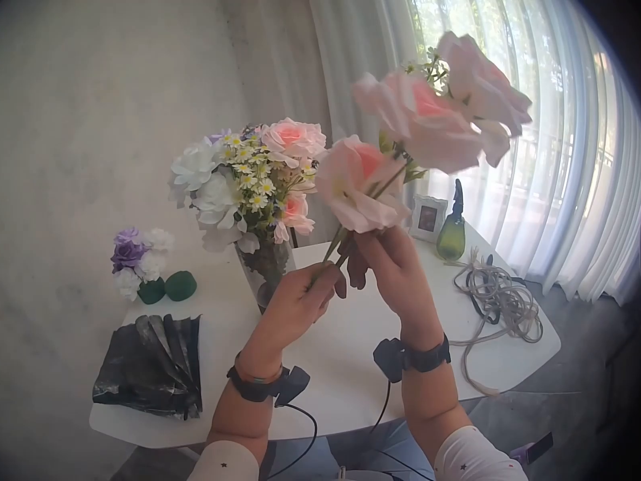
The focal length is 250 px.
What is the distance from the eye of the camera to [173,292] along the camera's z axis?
612mm

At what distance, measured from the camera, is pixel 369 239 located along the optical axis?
23.6 centimetres

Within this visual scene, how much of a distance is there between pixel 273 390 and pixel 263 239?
0.23 metres

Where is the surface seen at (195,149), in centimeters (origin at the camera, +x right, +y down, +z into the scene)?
(-14.9, -11.3, 25.7)

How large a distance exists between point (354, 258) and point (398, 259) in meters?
0.06

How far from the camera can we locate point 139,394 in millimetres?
307

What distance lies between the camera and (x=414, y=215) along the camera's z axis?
717mm

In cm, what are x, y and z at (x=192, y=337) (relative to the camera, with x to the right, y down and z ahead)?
(-28.9, 22.5, 47.9)

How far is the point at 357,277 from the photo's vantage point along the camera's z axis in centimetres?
27.3

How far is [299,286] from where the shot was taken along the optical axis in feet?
0.84

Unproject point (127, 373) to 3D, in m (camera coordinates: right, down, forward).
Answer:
(-0.396, 0.283, 0.341)

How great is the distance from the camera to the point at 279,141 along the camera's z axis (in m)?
0.29

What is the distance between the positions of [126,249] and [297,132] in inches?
20.07

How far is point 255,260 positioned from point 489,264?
1.995ft

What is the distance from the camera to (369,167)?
167 mm

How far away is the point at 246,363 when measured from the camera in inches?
9.92

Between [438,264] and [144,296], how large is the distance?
84.5 cm
